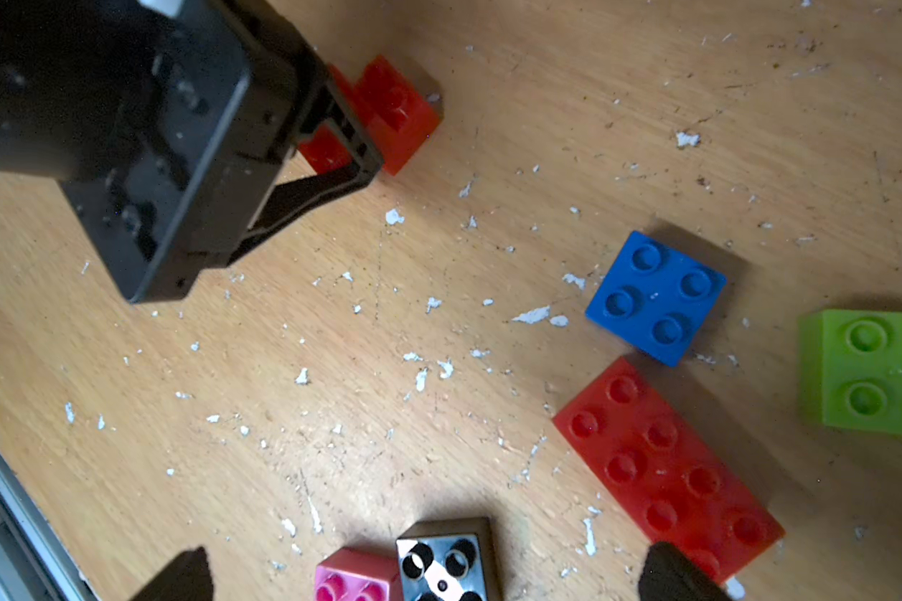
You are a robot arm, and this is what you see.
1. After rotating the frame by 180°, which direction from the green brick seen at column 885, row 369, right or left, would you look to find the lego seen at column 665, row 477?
Right
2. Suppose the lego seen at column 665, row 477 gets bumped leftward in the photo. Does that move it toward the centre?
Yes
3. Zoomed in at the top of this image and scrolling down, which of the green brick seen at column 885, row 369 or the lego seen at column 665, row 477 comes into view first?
The green brick
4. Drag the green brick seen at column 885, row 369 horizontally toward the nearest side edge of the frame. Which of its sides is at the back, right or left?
Left
